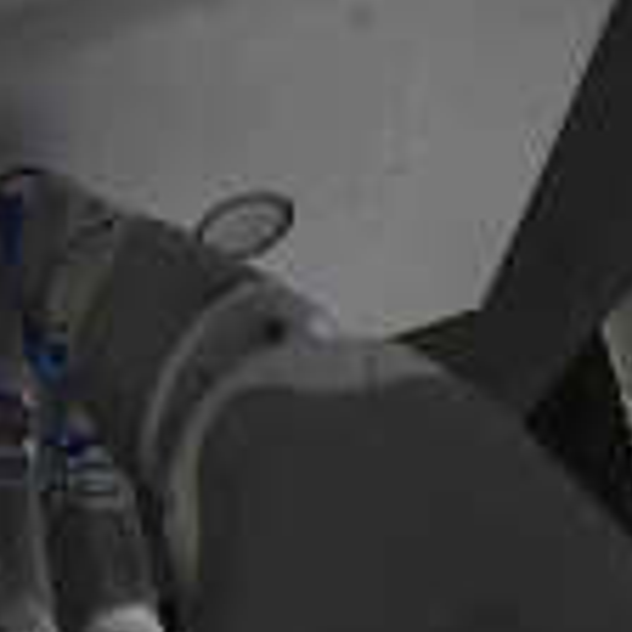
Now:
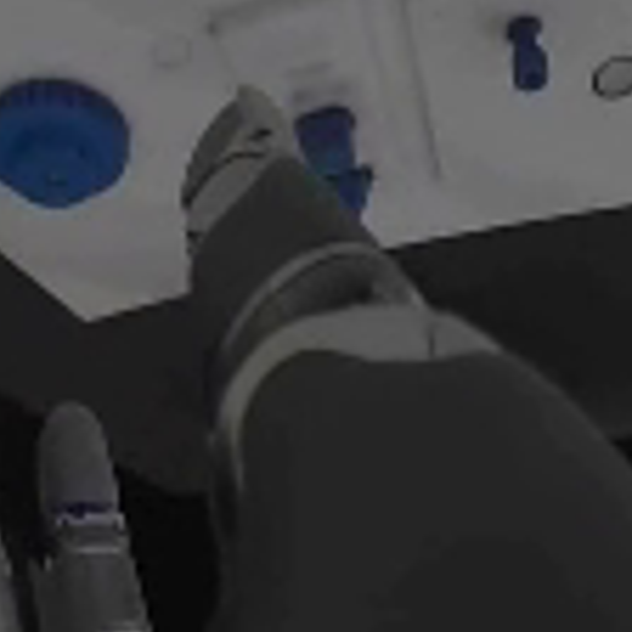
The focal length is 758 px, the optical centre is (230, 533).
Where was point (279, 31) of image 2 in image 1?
out of view
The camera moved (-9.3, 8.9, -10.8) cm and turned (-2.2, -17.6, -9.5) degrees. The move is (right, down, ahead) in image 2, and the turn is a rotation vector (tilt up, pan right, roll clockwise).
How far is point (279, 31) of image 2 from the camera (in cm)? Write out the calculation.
Match in image 1: out of view, so can't triangulate
Depth by eye ≈ 24.5 cm
